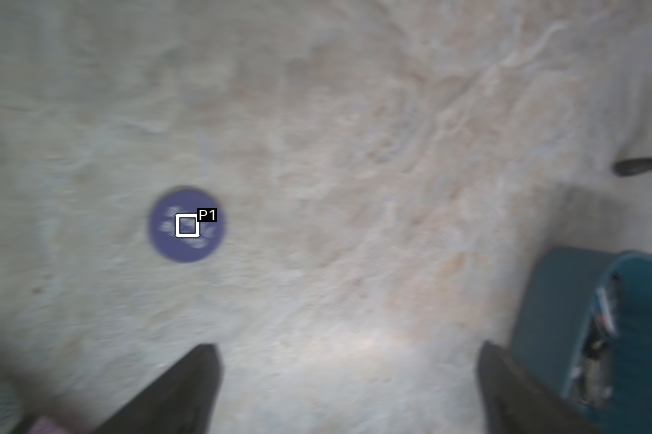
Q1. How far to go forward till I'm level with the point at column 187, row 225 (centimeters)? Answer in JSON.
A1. {"value_cm": 9.9}

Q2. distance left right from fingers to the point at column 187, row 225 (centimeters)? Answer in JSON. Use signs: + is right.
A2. {"right_cm": -11.1}

